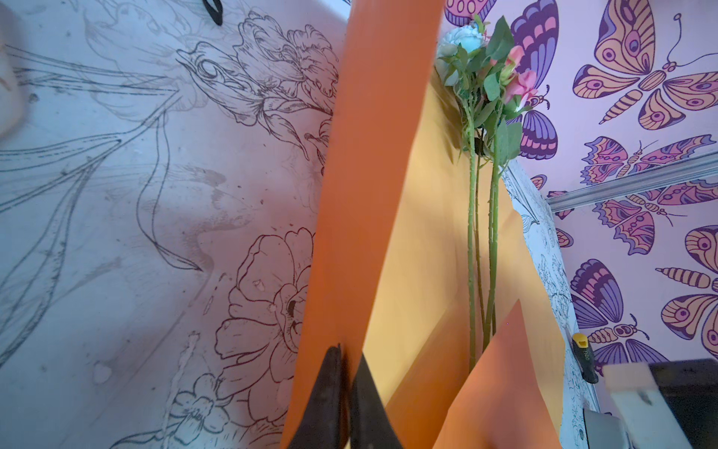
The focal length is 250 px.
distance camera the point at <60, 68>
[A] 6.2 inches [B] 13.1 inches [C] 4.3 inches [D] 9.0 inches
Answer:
[C]
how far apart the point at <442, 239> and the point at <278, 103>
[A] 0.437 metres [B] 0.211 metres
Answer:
[B]
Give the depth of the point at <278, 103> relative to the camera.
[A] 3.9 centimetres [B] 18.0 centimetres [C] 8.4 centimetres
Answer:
[B]
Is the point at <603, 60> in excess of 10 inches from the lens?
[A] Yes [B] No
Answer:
[A]
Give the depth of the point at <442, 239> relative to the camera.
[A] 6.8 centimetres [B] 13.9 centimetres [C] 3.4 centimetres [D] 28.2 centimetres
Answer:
[D]
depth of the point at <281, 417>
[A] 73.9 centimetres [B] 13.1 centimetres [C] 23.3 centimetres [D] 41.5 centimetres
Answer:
[B]
